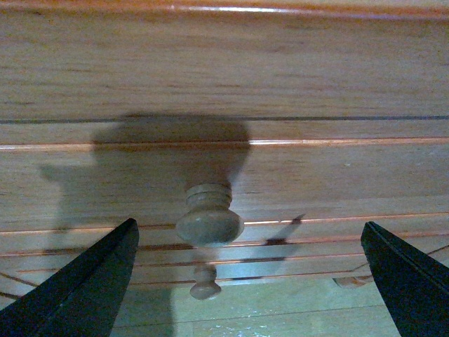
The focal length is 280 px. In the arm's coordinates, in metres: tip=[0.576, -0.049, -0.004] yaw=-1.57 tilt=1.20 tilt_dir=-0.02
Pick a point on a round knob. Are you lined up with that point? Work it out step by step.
Round knob: pixel (209, 223)
Spot straight below the gripper: (248, 231)
Gap right in the image ≈ -0.014 m
Gap up in the image ≈ -0.004 m
Image right, in the arm's axes = (cos(yaw), sin(yaw)) = (cos(-1.57), sin(-1.57)) = (0.001, -1.000)
Image up, in the arm's axes = (-sin(yaw), cos(yaw)) = (1.000, 0.001)
Move = gap right × image right + gap up × image up = -0.014 × (0.001, -1.000) + (-0.004) × (1.000, 0.001) = (-0.004, 0.014) m
Goal = tip + move = (0.576, -0.049) + (-0.004, 0.014) = (0.572, -0.035) m
Distance to move = √((-0.004)² + 0.014²) = 0.015 m
Lined up (within 0.02 m)? 0.015 < 0.02, so yes
